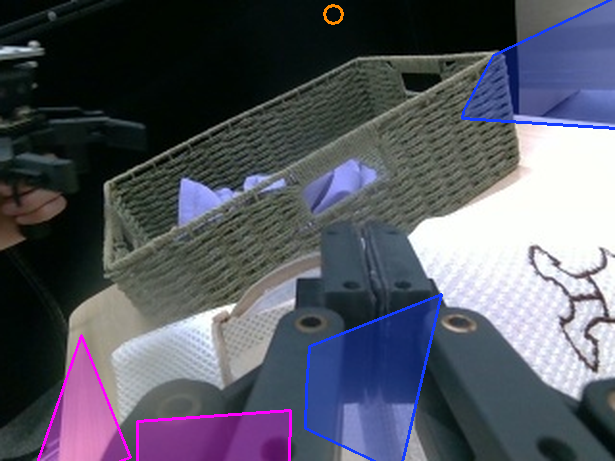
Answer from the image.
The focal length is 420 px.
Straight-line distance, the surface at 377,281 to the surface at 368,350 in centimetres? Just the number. 1.4
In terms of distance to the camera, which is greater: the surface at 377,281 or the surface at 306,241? surface at 306,241
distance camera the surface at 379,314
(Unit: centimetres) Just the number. 8.0
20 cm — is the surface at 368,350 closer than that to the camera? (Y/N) Y
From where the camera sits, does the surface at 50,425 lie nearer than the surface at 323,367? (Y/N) N
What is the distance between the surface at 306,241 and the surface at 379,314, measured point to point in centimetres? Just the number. 26.8
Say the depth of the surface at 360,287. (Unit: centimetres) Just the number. 8.0
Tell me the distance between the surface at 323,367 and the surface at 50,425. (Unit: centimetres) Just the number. 163.1
